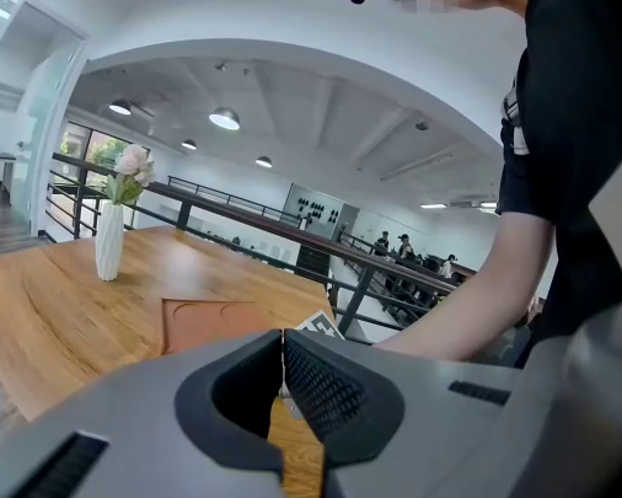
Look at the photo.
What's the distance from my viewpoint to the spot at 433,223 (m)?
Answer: 6.425 meters
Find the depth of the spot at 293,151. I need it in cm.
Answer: 545.2 centimeters
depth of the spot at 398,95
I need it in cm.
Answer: 108.4 centimeters
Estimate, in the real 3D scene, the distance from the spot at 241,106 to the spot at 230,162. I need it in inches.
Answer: 78.0 inches
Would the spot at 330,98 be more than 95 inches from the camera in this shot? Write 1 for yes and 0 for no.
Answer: 1
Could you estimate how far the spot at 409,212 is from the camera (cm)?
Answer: 623.8 centimeters
